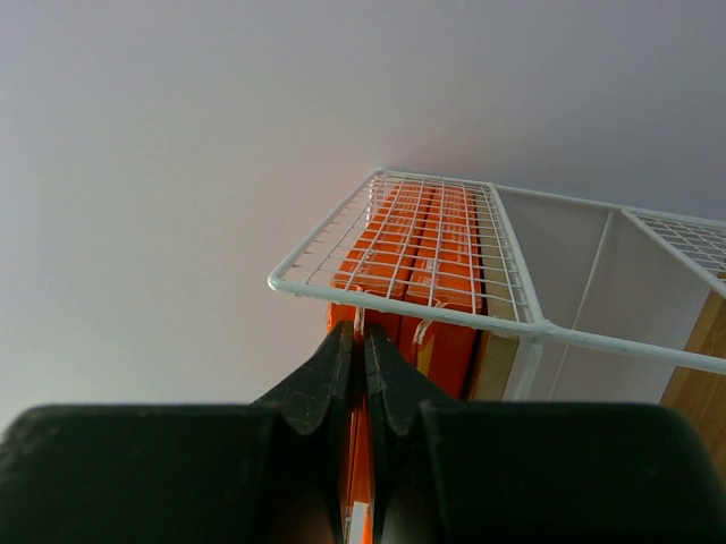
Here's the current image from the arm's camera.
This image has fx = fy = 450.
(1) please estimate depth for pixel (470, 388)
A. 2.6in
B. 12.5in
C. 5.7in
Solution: C
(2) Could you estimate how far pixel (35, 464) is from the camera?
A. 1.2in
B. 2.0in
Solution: A
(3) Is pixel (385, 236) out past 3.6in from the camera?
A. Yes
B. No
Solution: A
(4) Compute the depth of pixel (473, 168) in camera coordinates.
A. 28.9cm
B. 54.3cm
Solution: A
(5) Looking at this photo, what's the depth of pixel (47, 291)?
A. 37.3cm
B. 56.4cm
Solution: A
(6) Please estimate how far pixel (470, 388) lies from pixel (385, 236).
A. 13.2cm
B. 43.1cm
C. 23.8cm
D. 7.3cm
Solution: D
